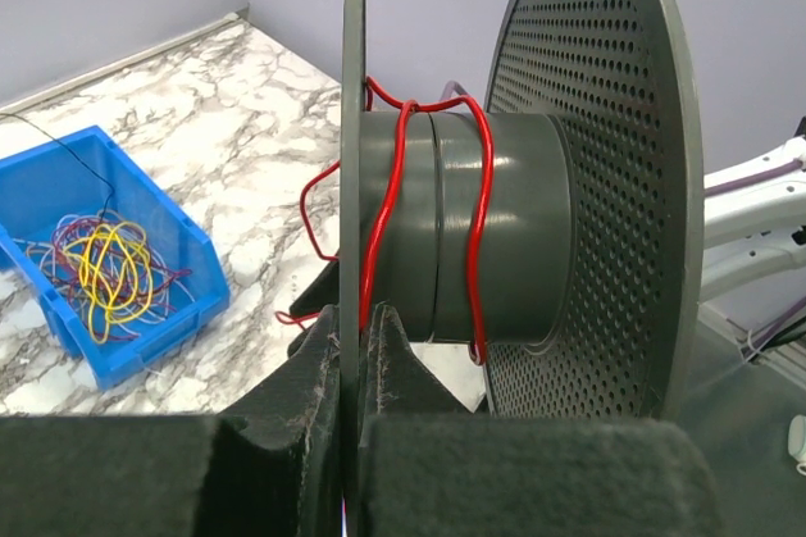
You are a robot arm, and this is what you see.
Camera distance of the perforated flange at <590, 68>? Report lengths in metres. 0.144
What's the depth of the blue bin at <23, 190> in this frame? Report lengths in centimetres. 58.2
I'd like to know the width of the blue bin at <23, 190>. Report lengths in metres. 0.156
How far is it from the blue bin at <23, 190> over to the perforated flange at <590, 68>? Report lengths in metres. 0.621
